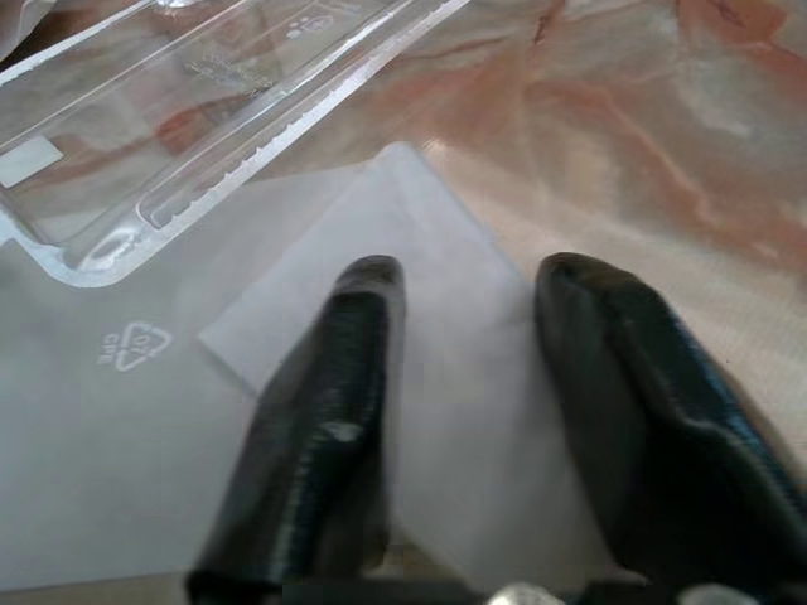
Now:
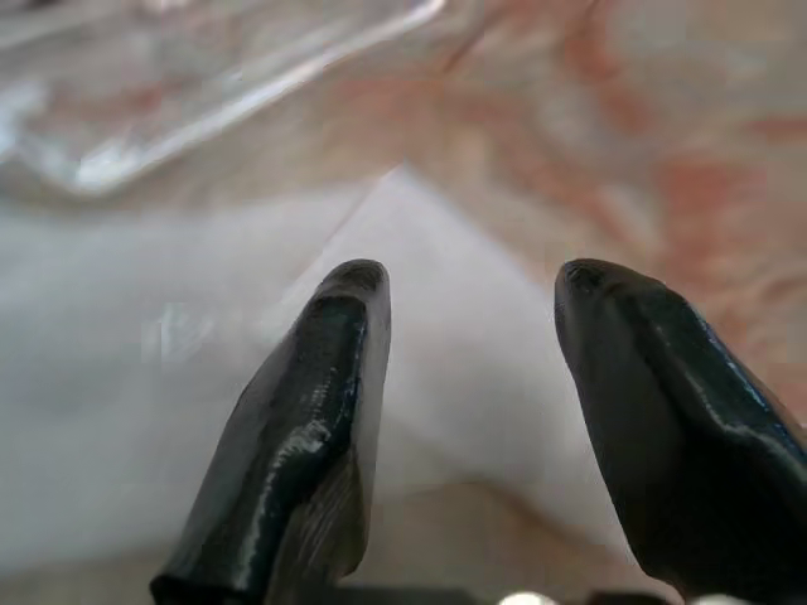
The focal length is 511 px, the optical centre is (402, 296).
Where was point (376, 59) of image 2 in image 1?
[422, 62]
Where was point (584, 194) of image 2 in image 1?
[749, 235]
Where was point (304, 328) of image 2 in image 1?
on the gripper
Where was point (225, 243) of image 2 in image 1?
[251, 366]
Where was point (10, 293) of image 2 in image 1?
out of view
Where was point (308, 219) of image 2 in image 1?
hidden
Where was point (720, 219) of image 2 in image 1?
out of view
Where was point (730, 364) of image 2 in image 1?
on the gripper
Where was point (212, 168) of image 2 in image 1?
[229, 247]
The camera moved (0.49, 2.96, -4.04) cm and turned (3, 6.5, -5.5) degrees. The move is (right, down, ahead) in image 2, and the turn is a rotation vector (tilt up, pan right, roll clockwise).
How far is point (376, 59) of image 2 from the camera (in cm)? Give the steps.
In image 1: (422, 62)
Lens distortion: small
Without the rotation = (422, 62) rotated by (-3, -6.5, 5.5) degrees = (385, 94)
Disparity in y = 94 - 59 = 35 px
Pixels from centre = 94 - 296 = -202 px
Depth = (focal length × move down - pixels from centre × move ahead) / disparity = (511 × 2.96 - (-202) × (-4.04)) / 35 = (1512.56 - 816.08) / 35 = 696.48 / 35 = 19.9 cm
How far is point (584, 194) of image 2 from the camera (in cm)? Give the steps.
In image 1: (749, 235)
Lens distortion: small
Without the rotation = (749, 235) rotated by (-3, -6.5, 5.5) degrees = (672, 294)
Disparity in y = 294 - 194 = 100 px
Pixels from centre = 294 - 296 = -2 px
Depth = (focal length × move down - pixels from centre × move ahead) / disparity = (511 × 2.96 - (-2) × (-4.04)) / 100 = (1512.56 - 8.08) / 100 = 1504.48 / 100 = 15.0 cm
